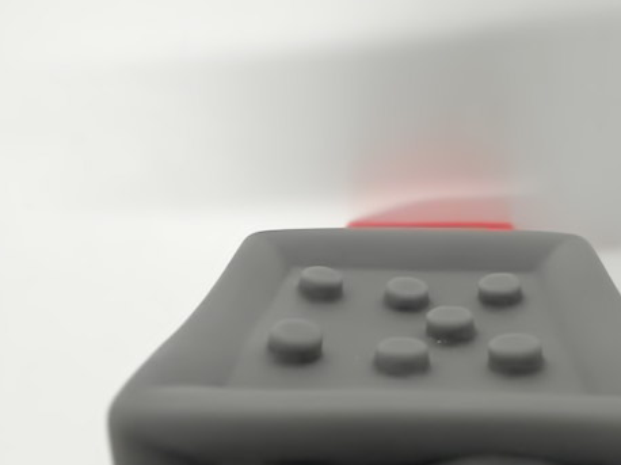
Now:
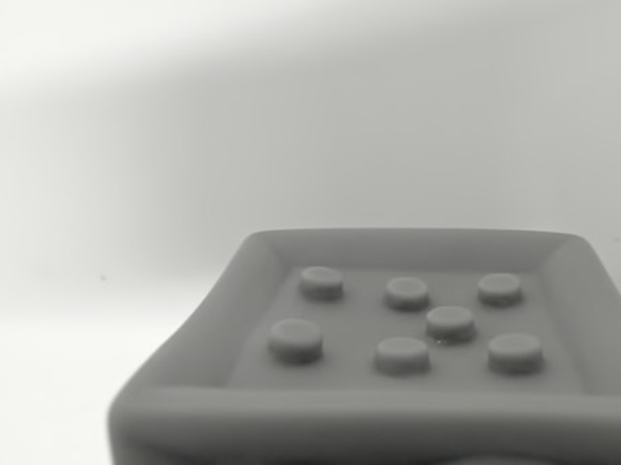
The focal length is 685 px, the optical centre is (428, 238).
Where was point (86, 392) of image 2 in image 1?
[148, 28]
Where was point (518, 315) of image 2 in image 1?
moved
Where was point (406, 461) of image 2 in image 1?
moved
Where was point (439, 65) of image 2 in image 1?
out of view
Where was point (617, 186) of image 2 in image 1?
out of view
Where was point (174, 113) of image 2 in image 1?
out of view
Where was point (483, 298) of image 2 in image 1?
moved
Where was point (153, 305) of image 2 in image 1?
out of view
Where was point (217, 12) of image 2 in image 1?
out of view
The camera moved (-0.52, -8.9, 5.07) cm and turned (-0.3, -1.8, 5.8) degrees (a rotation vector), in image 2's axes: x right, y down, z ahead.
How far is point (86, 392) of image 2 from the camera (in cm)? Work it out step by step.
Same point in image 1: (148, 28)
Lens distortion: small
With the camera's turn undone = (148, 28) rotated by (0.3, 1.8, -5.8) degrees = (153, 55)
Parallax in y = 55 - 392 = -337 px
Pixels from centre = 55 - 238 = -183 px
Depth = (focal length · move down - pixels from centre · move ahead) / parallax = (685 · (-8.9) - (-183) · 5.07) / (-337) = (-6096.5 - (-927.81)) / (-337) = -5168.69 / (-337) = 15.3 cm
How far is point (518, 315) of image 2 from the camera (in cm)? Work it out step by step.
Same point in image 1: it moved, so can't triangulate
Depth ≈ 8.8 cm
